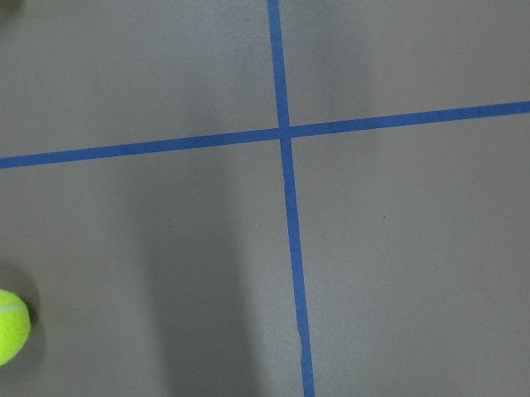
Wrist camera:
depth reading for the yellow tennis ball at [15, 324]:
32.2 centimeters.
